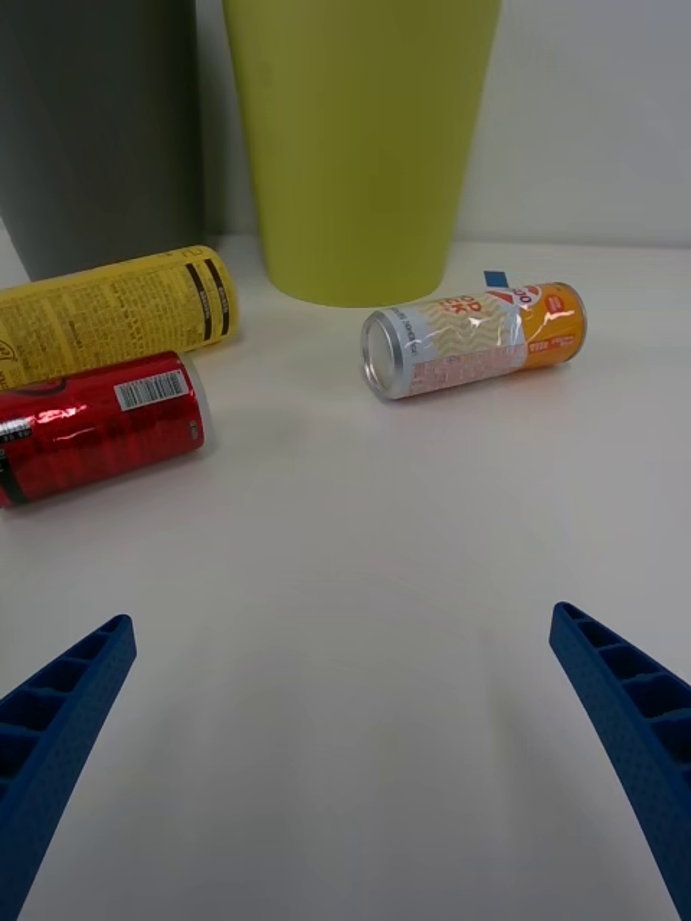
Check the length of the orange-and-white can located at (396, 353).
139 millimetres
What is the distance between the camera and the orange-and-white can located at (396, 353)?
312 millimetres
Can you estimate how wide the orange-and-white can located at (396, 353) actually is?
50 millimetres
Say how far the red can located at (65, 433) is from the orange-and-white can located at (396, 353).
172 millimetres
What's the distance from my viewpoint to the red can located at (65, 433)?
249 millimetres
